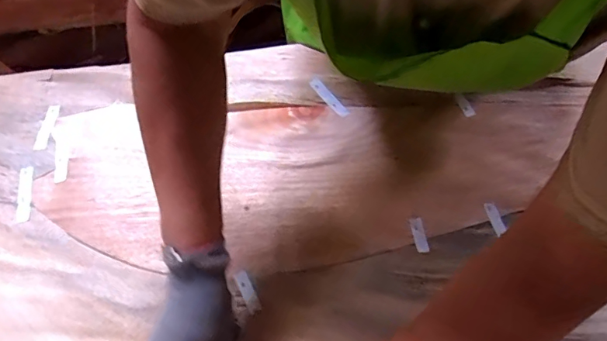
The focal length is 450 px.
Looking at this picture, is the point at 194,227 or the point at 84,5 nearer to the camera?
the point at 194,227

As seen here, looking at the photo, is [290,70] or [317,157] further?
[290,70]

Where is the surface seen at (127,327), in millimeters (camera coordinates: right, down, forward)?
(-177, 158, 450)

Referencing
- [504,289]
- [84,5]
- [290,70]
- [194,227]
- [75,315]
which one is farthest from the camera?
[84,5]

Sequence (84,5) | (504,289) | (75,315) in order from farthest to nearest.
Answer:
1. (84,5)
2. (75,315)
3. (504,289)

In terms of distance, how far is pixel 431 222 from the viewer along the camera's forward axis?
0.501 m

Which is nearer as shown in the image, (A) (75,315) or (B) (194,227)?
(B) (194,227)

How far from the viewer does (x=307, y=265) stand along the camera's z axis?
485mm

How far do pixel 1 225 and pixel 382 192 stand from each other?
0.423m

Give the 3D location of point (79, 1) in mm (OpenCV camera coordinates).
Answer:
(-571, -430, 1137)

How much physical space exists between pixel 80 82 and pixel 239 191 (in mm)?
265

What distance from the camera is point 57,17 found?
1.171m

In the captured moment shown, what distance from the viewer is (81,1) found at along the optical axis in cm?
113.8

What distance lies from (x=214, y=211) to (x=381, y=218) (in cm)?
20.8

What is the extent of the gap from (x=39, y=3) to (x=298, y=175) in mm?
982

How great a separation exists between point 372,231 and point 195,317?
0.737ft

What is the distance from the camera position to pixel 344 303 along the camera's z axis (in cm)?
47.3

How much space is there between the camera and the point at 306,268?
19.04 inches

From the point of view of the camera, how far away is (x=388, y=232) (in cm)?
50.1

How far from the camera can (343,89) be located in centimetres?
56.0

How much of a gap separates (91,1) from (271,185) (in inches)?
36.57

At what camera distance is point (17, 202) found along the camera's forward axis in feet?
1.632

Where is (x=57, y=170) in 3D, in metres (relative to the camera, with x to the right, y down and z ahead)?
(-0.282, 0.000, 0.513)
